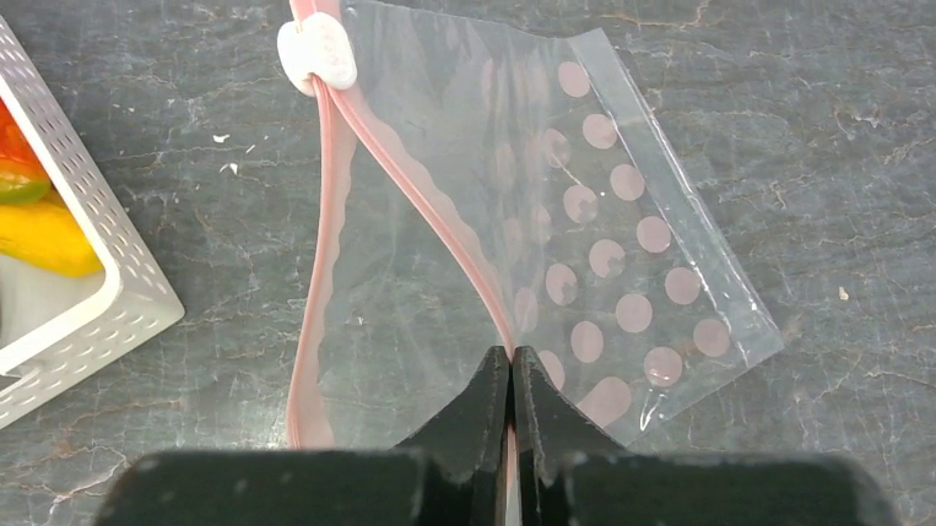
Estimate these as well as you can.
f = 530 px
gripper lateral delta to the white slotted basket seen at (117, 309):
Left by 20 centimeters.
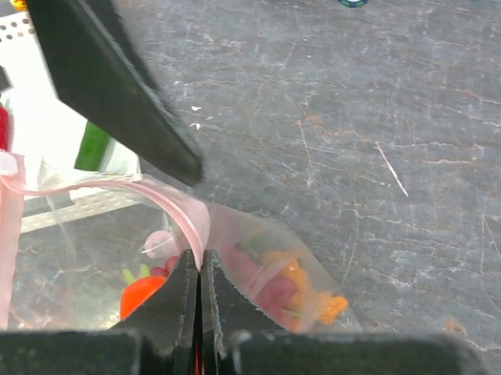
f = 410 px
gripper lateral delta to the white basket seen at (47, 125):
Left by 19 centimeters.
